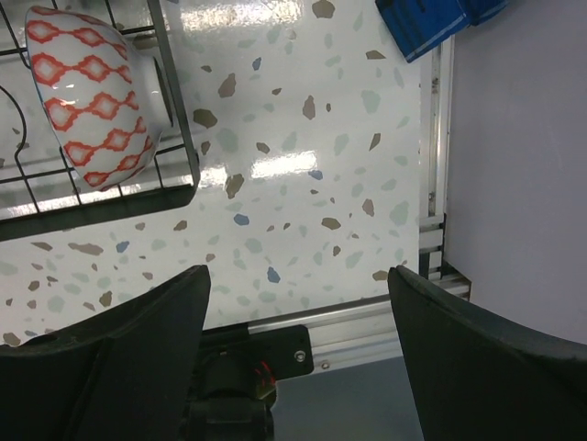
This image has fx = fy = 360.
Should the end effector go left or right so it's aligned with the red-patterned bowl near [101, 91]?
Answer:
left
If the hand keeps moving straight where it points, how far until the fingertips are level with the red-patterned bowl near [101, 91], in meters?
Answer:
0.104 meters
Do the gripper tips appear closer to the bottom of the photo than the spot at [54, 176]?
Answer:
yes
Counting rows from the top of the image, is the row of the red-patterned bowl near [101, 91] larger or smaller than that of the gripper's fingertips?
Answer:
smaller
